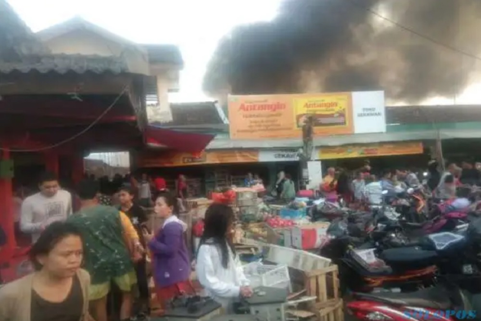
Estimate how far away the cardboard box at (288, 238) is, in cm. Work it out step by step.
Edge pixels: (287, 228), (288, 247)
Real span: about 28.6 cm
Span in pixels = sqrt((288 - 287)^2 + (247 - 228)^2) = 19 px
Focal length: about 500 px
Distance = focal length * real span / span in pixels = 500 * 28.6 / 19 = 752.6 cm
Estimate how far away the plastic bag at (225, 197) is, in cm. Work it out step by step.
Edge pixels: (211, 198), (236, 194)
Real span: about 27.9 cm
Span in pixels = sqrt((236 - 211)^2 + (198 - 194)^2) = 25 px
Distance = focal length * real span / span in pixels = 500 * 27.9 / 25 = 558.0 cm
